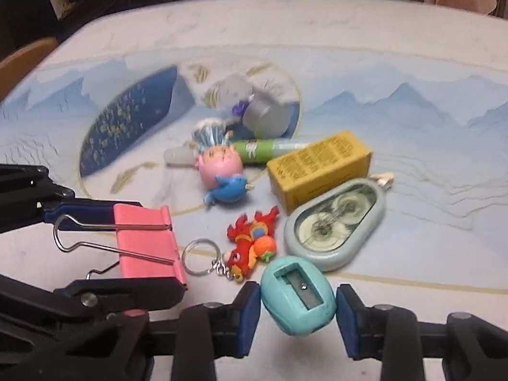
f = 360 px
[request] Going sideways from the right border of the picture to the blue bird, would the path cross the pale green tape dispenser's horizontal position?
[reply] Yes.
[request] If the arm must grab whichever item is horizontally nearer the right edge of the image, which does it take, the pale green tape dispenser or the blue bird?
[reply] The pale green tape dispenser.
